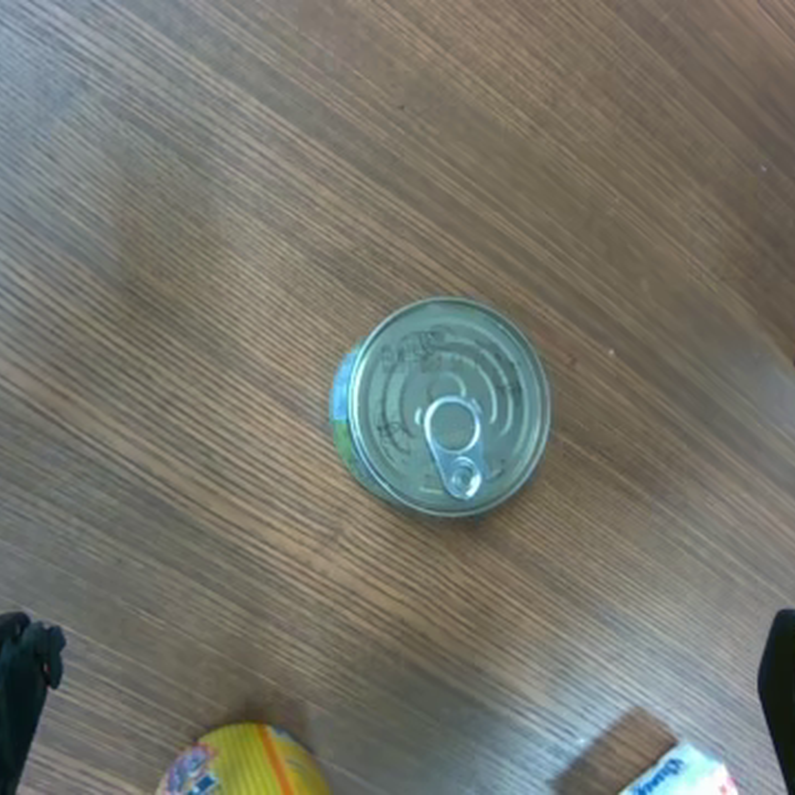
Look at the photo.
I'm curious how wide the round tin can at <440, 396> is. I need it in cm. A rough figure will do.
8 cm
